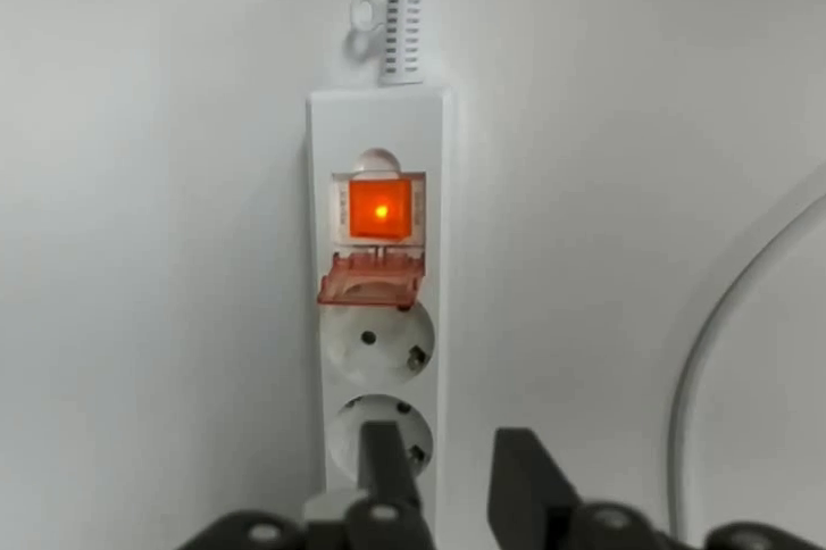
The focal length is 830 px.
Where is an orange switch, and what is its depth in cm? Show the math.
Pixel: (378, 196)
Endpoints: (350, 210), (410, 210)
Size in pixels = 410 - 350 = 60 px
Actual size ≈ 2.0 cm
Distance from the camera = focal length · actual size / size in pixels = 830 · 2.0 / 60 = 27.7 cm
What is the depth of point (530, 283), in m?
0.316
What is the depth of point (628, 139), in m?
0.290
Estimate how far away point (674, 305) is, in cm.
30.7
